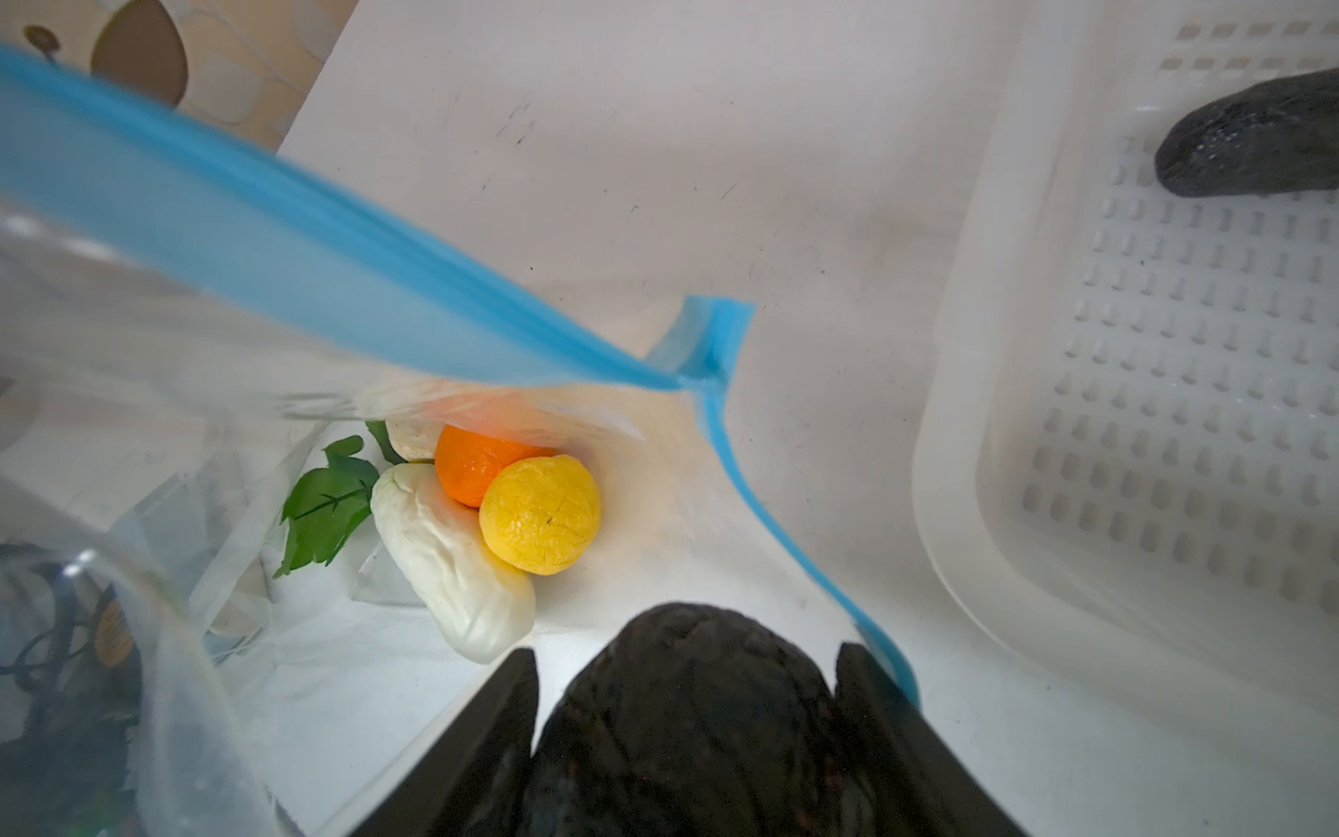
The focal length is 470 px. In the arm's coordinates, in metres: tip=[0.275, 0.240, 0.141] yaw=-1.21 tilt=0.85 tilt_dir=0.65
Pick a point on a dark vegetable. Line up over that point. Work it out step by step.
Dark vegetable: pixel (690, 739)
Where the gripper would land: (682, 673)
Error right in the image: about 0.008 m
Error up in the image: about -0.005 m
Image right, in the arm's axes = (cos(yaw), sin(yaw)) = (cos(-1.21), sin(-1.21)) = (0.353, -0.936)
Image up, in the arm's axes = (-sin(yaw), cos(yaw)) = (0.936, 0.353)
Move = error right * image right + error up * image up = 0.008 * (0.353, -0.936) + (-0.005) * (0.936, 0.353) = (-0.002, -0.009) m
Target = tip + move = (0.275, 0.240) + (-0.002, -0.009) = (0.273, 0.231) m
Length of the move = sqrt((-0.002)^2 + (-0.009)^2) = 0.009 m
Lined up before the move (within 0.02 m)? 0.009 < 0.02, so yes
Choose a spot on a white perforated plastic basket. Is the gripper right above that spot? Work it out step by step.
White perforated plastic basket: pixel (1127, 451)
Where the gripper would land: (682, 673)
Error right in the image: about 0.146 m
Error up in the image: about 0.060 m
Image right, in the arm's axes = (cos(yaw), sin(yaw)) = (cos(-1.21), sin(-1.21)) = (0.353, -0.936)
Image up, in the arm's axes = (-sin(yaw), cos(yaw)) = (0.936, 0.353)
Move = error right * image right + error up * image up = 0.146 * (0.353, -0.936) + 0.060 * (0.936, 0.353) = (0.108, -0.115) m
Target = tip + move = (0.275, 0.240) + (0.108, -0.115) = (0.383, 0.125) m
Length of the move = sqrt(0.108^2 + (-0.115)^2) = 0.158 m
Lined up (within 0.02 m)? 0.158 >= 0.02, so no
